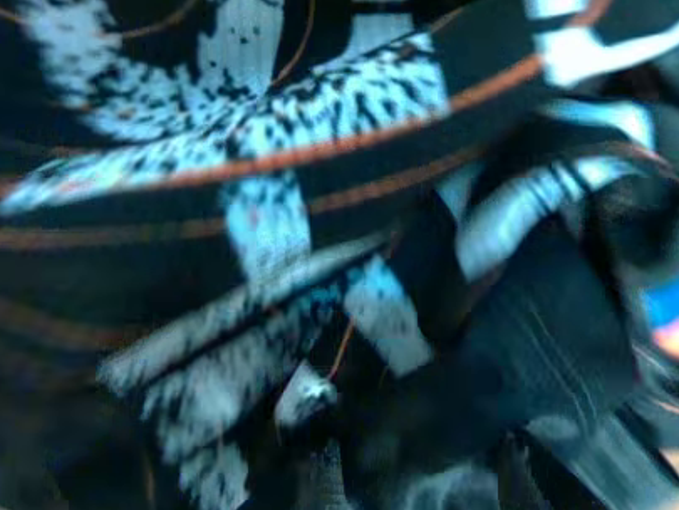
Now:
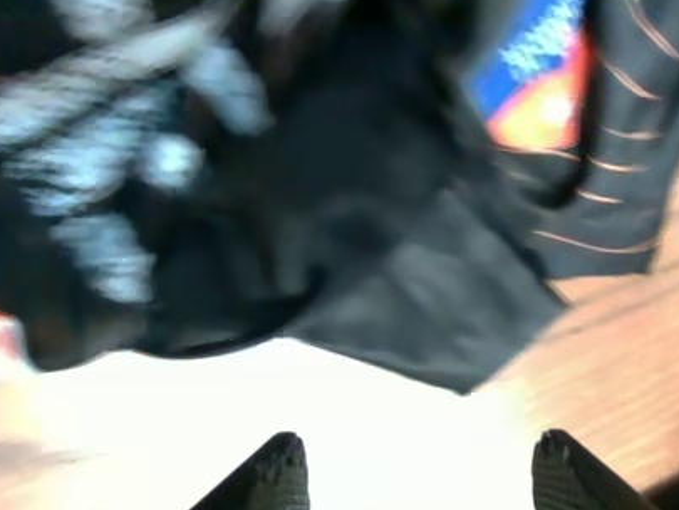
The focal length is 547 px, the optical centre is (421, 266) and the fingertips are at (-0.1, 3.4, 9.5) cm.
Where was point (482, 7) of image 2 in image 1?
out of view
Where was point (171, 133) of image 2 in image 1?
[314, 363]
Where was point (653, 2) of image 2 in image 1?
out of view
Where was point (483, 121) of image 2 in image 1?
[652, 330]
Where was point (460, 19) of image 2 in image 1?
[662, 237]
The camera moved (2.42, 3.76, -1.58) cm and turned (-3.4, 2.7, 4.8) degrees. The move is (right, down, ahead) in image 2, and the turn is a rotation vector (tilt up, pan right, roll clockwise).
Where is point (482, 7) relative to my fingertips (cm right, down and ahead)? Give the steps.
Same point in image 1: out of view, so can't triangulate
Estimated depth ≈ 10.6 cm
Right of the camera = (x - centre x) × depth / focal length = (482 - 421) × 10.6 / 547 = 1.2 cm
Down from the camera = (y - centre y) × depth / focal length = (7 - 266) × 10.6 / 547 = -5.0 cm
Offset = (right, down, depth) - fingertips = (1.2, -5.0, 10.6) - (-0.1, 3.4, 9.5) = (1.3, -8.4, 1.1) cm
Is that point where the fingertips would close? no
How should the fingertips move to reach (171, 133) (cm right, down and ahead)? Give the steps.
Same point in image 1: (314, 363)
Lens distortion: small
Without the rotation = (314, 363) rotated by (3.4, -2.7, -4.8) degrees = (295, 340)
Disparity in y = 340 - 133 = 207 px
Pixels from centre = 340 - 266 = 74 px
Depth = (focal length × move down - pixels from centre × move ahead) / disparity = (547 × 3.76 - 74 × (-1.58)) / 207 = (2056.72 - (-116.92)) / 207 = 2173.64 / 207 = 10.5 cm
Right of the camera = (x - centre x) × depth / focal length = (171 - 421) × 10.5 / 547 = -4.8 cm
Down from the camera = (y - centre y) × depth / focal length = (133 - 266) × 10.5 / 547 = -2.6 cm
Offset = (right, down, depth) - fingertips = (-4.8, -2.6, 10.5) - (-0.1, 3.4, 9.5) = (-4.7, -6.0, 1.0) cm
Is that point where the fingertips would close? no
